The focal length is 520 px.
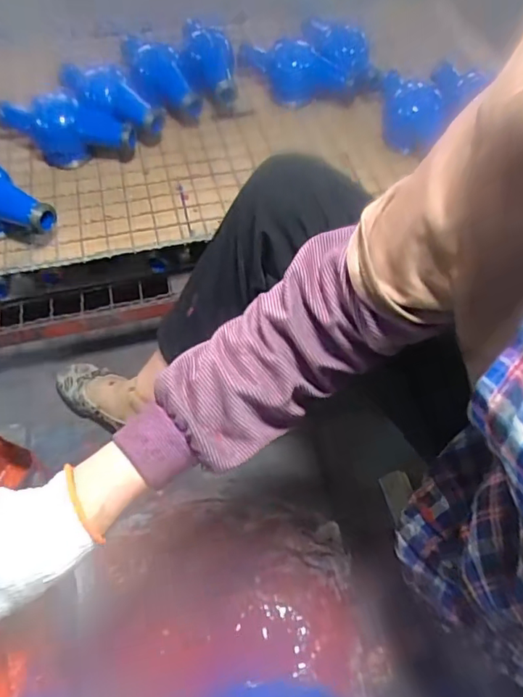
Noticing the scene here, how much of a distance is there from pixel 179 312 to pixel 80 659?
417mm

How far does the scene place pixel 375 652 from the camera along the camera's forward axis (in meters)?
0.645

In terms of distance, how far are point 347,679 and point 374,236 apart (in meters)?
0.564

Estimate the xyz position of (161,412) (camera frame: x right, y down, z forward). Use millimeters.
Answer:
(-71, 45, 369)

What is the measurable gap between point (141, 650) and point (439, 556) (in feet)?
1.251

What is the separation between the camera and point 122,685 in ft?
1.958

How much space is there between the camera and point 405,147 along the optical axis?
802 millimetres

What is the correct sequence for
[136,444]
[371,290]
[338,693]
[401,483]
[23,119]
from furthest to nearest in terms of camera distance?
[23,119] → [401,483] → [338,693] → [136,444] → [371,290]

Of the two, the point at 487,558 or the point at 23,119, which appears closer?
the point at 487,558

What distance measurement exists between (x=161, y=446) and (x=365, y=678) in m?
0.471

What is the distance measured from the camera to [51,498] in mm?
359

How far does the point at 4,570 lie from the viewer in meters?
0.321

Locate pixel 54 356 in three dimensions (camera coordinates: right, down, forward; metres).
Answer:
(-0.343, 0.013, 0.872)

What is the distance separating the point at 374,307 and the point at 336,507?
1.538 feet

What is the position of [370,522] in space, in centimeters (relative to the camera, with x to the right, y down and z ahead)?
(14.9, 24.0, 71.8)

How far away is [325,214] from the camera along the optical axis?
1.662 feet

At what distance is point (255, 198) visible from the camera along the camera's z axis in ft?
1.637

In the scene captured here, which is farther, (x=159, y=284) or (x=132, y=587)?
(x=159, y=284)

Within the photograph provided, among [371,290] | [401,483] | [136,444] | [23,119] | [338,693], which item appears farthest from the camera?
[23,119]

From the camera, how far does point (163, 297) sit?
807 mm

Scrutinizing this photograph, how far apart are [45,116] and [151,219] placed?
21.8cm

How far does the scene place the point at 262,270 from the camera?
51.4cm

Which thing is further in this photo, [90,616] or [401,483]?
[401,483]
